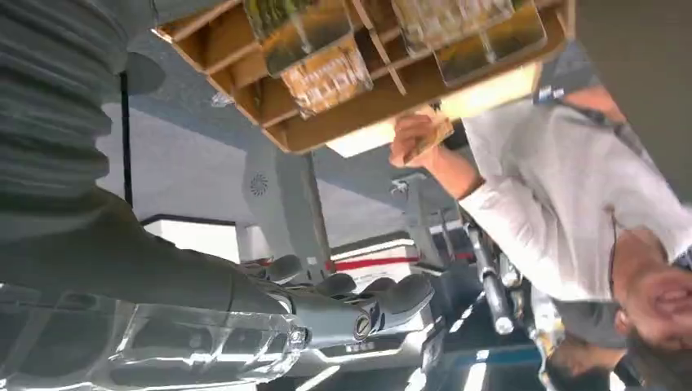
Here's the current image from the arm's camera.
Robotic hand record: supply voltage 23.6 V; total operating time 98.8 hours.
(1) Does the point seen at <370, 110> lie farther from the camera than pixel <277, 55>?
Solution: yep
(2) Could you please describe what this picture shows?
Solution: An upside-down view shows a grey robotic hand near a brown, compartmented wooden-looking tray holding flat picture-covered items, while a person in a white top reaches toward it in an indoor space.
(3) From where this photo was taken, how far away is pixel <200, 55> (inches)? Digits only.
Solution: 8.9
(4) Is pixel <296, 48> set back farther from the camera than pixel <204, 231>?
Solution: nope
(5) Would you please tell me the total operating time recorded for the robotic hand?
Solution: The recorded total operating time is 98.8 hours.
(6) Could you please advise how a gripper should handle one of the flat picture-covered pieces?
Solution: Hold it gently by its edges so that it doesn't bend or get scratched.
